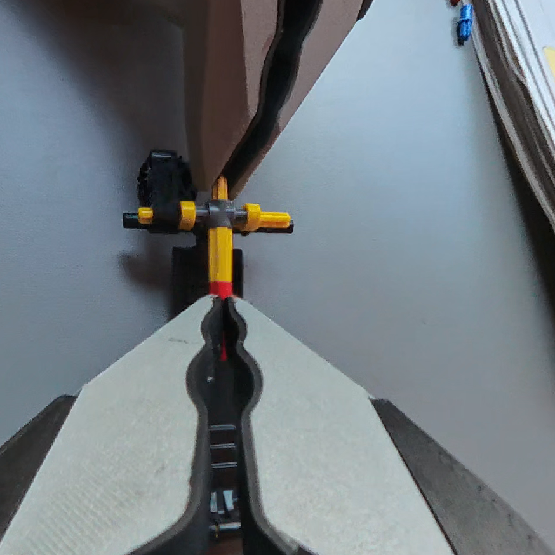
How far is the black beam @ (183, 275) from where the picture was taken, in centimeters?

16.6 cm.

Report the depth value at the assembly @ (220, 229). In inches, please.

6.2 in.

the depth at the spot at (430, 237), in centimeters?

22.2 cm.

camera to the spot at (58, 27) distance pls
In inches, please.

7.5 in.

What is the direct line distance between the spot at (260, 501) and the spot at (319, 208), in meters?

0.148 m.

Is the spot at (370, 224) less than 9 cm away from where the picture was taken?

No.

